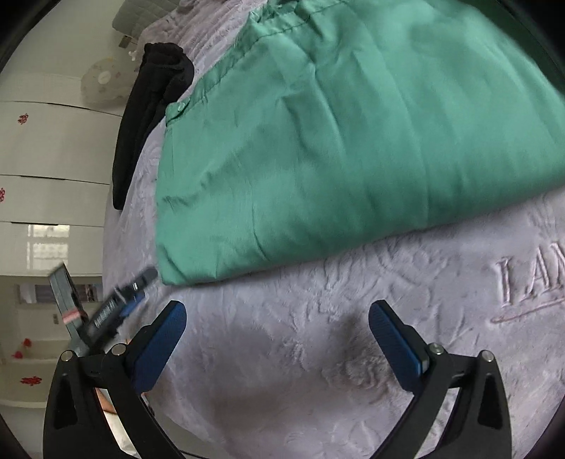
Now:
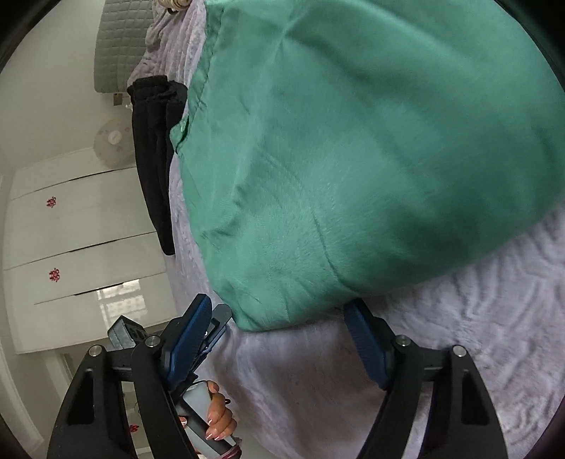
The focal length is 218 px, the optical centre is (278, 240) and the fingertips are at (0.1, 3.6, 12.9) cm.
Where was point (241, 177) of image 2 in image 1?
[213, 167]
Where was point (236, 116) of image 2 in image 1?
[226, 123]
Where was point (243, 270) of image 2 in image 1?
[188, 233]
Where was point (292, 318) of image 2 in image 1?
[218, 274]
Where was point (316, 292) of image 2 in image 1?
[243, 254]
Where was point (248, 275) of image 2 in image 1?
[191, 238]
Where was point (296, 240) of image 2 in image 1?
[236, 219]
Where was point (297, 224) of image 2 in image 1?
[240, 209]
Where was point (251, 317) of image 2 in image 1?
[181, 272]
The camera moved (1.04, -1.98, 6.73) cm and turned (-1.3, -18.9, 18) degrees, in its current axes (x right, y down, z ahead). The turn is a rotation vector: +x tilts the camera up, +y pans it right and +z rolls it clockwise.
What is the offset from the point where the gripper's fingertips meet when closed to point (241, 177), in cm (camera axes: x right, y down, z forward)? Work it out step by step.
In image 1: (213, 167)
Lens distortion: too large to triangulate
Depth: about 14.7 cm
Right of the camera: about -2.6 cm
Down from the camera: about -4.4 cm
From the fingertips = (right, down, depth) - fingertips = (-2.6, -4.4, 14.7) - (0.1, 3.6, 12.9) = (-2.7, -8.0, 1.8) cm
Is that point where the fingertips would close? no
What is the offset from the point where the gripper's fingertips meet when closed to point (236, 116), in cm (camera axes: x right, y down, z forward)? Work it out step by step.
In image 1: (226, 123)
Lens distortion: too large to triangulate
Depth: about 14.4 cm
Right of the camera: about -3.2 cm
Down from the camera: about -9.4 cm
From the fingertips = (right, down, depth) - fingertips = (-3.2, -9.4, 14.4) - (0.1, 3.6, 12.9) = (-3.3, -13.0, 1.5) cm
Is that point where the fingertips would close? no
